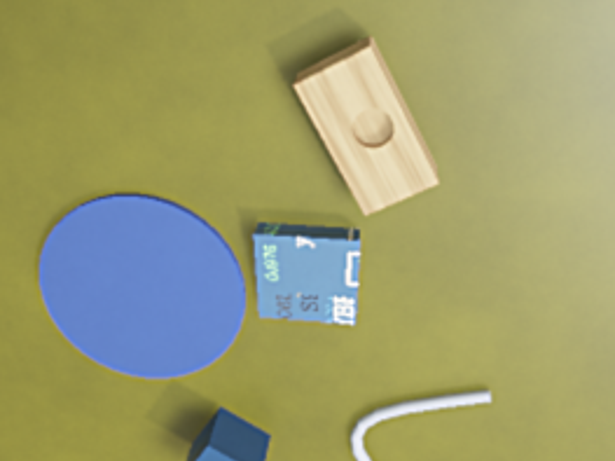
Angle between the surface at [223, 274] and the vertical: 89 deg
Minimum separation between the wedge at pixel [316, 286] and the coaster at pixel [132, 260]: 0.7 cm
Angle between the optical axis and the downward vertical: 27 deg
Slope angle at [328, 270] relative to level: 14 deg
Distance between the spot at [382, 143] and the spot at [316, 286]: 8.2 cm
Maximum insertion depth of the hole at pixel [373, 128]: 0.6 cm
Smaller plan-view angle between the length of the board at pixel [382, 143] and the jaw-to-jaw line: 59 deg
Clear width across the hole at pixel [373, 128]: 1.7 cm
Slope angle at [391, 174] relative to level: 0 deg
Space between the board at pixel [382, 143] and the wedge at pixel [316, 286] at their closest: 1.6 cm
